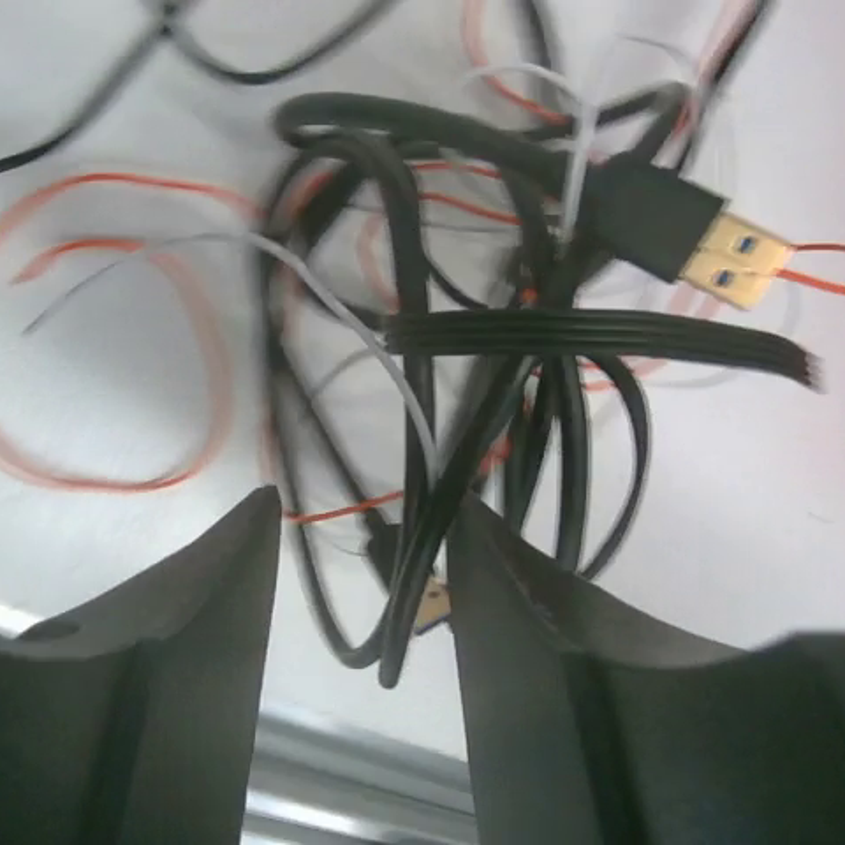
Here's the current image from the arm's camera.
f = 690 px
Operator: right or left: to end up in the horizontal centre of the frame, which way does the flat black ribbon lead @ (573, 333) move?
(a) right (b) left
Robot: (b) left
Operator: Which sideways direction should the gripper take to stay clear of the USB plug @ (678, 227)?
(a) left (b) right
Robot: (a) left
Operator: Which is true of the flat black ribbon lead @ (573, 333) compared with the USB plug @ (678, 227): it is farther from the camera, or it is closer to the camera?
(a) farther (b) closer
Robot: (b) closer
